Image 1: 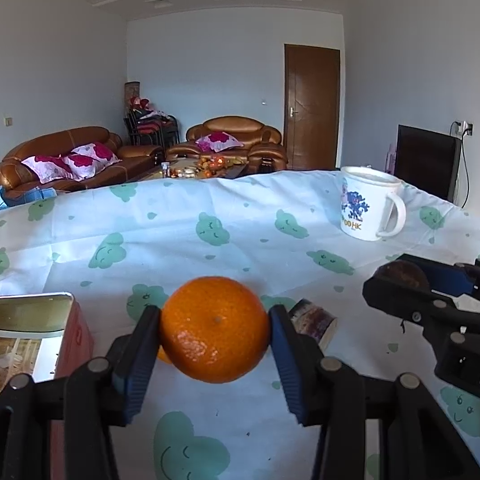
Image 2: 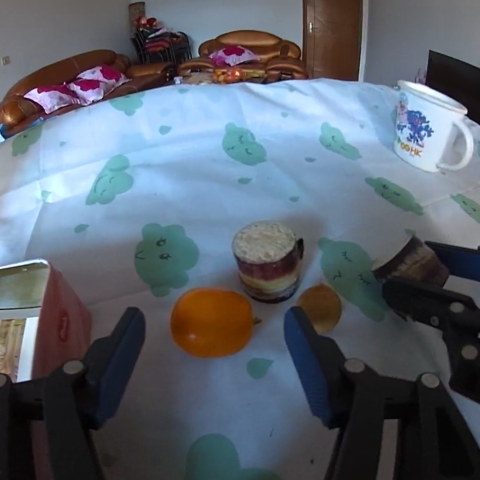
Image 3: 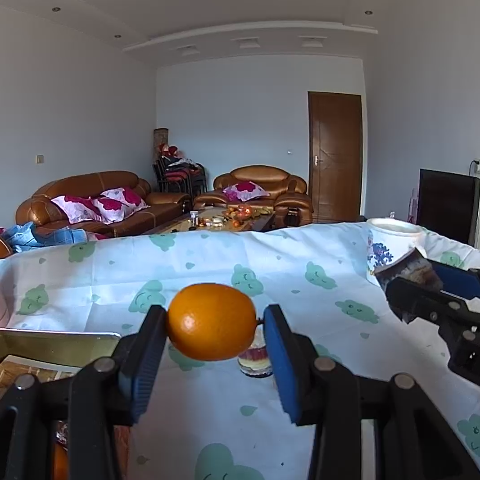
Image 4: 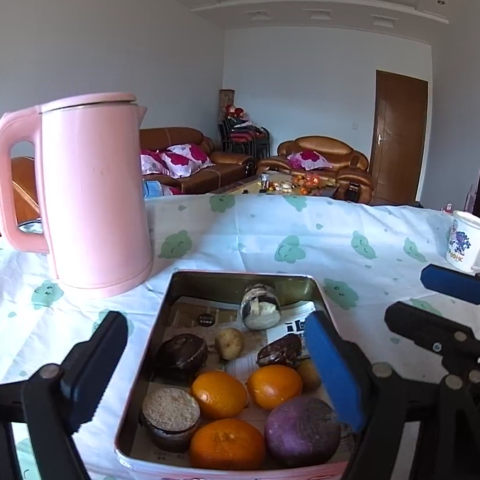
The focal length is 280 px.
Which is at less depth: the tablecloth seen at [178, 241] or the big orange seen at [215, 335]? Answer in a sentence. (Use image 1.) The closer one is the big orange.
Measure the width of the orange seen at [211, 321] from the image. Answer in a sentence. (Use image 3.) I'd say 38 millimetres.
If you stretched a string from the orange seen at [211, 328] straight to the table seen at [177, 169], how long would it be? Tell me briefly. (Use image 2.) Straight line: 186 millimetres.
